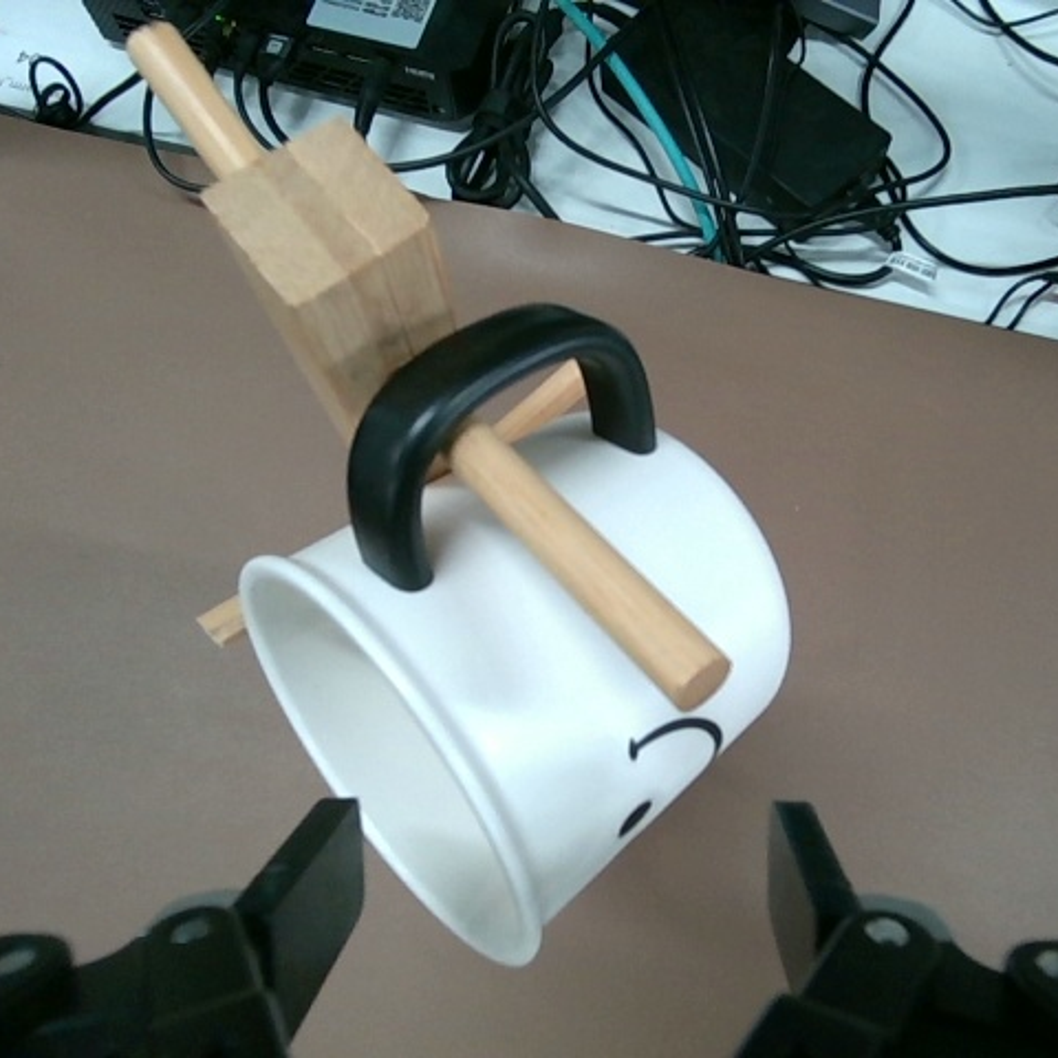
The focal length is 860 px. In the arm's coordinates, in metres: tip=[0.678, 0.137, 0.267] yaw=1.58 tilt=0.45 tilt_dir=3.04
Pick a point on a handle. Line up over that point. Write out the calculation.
Handle: at (157, 49)
Where the gripper would land: (564, 861)
Error right in the image ≈ -0.071 m
Error up in the image ≈ 0.134 m
Image right, in the arm's axes = (cos(yaw), sin(yaw)) = (cos(1.58), sin(1.58)) = (-0.009, 1.000)
Image up, in the arm's axes = (-sin(yaw), cos(yaw)) = (-1.000, -0.009)
Move = error right × image right + error up × image up = -0.071 × (-0.009, 1.000) + 0.134 × (-1.000, -0.009) = (-0.133, -0.072) m
New position = tip + move = (0.678, 0.137) + (-0.133, -0.072) = (0.545, 0.065) m
Distance to move = √((-0.133)² + (-0.072)²) = 0.151 m
Lined up already (within 0.02 m)? 0.151 ≥ 0.02, so no
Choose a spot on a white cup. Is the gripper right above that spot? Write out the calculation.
White cup: at (501, 743)
Where the gripper would land: (564, 861)
Error right in the image ≈ -0.010 m
Error up in the image ≈ 0.018 m
Image right, in the arm's axes = (cos(yaw), sin(yaw)) = (cos(1.58), sin(1.58)) = (-0.009, 1.000)
Image up, in the arm's axes = (-sin(yaw), cos(yaw)) = (-1.000, -0.009)
Move = error right × image right + error up × image up = -0.010 × (-0.009, 1.000) + 0.018 × (-1.000, -0.009) = (-0.018, -0.010) m
New position = tip + move = (0.678, 0.137) + (-0.018, -0.010) = (0.660, 0.127) m
Distance to move = √((-0.018)² + (-0.010)²) = 0.021 m
Lined up (within 0.02 m)? 0.021 ≥ 0.02, so no
